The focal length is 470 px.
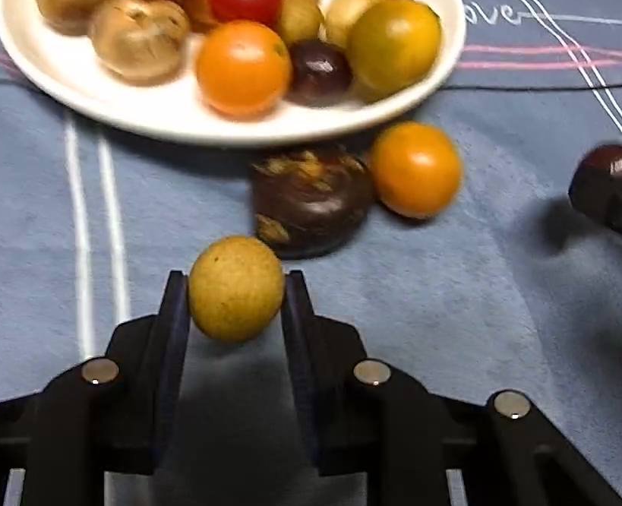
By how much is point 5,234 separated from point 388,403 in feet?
0.497

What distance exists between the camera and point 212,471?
0.446ft

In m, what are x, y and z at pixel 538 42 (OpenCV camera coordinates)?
(0.159, -0.130, 0.265)

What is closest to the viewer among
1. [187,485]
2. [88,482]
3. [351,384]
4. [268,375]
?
[88,482]

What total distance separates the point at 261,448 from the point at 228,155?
0.373 feet

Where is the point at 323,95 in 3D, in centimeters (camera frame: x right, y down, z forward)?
(0.6, -6.6, 18.9)

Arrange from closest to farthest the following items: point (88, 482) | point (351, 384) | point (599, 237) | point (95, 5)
point (88, 482) → point (351, 384) → point (95, 5) → point (599, 237)

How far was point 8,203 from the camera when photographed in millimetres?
156

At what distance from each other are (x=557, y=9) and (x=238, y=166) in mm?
289

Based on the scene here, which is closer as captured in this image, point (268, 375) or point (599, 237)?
point (268, 375)

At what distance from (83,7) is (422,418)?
0.708 ft

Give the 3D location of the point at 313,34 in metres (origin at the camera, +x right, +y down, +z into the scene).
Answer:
(0.003, -0.100, 0.200)

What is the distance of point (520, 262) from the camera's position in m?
0.191

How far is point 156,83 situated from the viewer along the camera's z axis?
0.624 feet

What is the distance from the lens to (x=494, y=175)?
0.208m

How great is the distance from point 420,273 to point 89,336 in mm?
124

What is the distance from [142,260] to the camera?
0.162 m

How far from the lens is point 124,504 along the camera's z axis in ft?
0.408

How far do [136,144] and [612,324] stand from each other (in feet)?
0.747

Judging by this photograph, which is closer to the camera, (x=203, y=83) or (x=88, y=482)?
(x=88, y=482)

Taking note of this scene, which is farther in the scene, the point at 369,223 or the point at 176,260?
the point at 369,223

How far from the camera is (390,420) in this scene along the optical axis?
0.072 m

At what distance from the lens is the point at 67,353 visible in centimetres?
14.0
